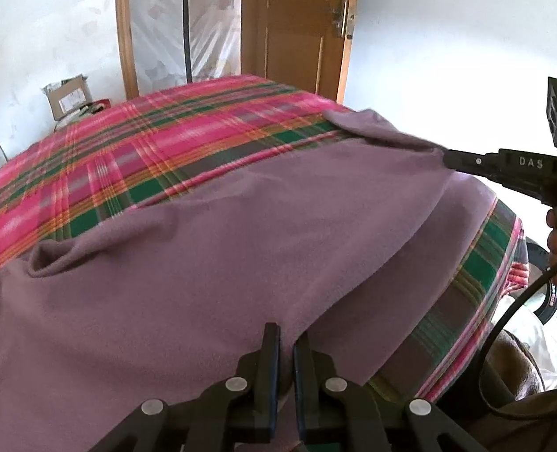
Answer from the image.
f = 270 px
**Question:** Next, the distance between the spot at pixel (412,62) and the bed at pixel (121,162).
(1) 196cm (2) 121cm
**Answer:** 2

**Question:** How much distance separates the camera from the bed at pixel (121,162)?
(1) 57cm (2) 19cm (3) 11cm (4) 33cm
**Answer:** 4

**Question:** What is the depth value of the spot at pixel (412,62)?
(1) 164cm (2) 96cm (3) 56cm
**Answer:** 2

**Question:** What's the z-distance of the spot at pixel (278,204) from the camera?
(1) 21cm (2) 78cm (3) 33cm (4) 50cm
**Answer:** 1

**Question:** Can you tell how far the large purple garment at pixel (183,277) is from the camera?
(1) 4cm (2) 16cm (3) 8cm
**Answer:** 2

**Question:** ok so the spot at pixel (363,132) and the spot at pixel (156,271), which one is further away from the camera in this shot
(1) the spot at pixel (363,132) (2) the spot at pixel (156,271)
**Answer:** 1

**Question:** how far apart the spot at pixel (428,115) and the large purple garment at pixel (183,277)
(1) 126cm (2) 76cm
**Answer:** 1

